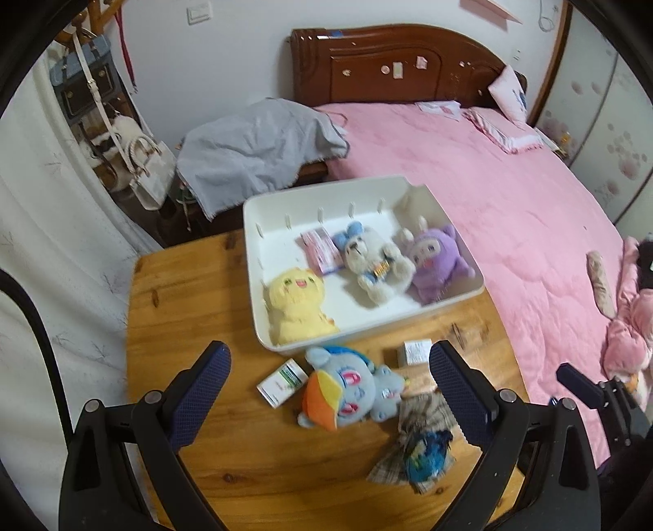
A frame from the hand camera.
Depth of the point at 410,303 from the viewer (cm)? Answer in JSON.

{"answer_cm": 38.1}

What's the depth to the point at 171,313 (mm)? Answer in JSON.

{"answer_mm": 362}

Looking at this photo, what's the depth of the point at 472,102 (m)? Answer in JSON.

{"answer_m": 1.102}

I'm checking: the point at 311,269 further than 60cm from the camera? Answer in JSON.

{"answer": false}

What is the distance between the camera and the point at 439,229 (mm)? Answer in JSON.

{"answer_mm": 364}

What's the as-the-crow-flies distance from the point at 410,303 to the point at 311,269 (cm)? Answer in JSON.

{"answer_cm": 17.0}

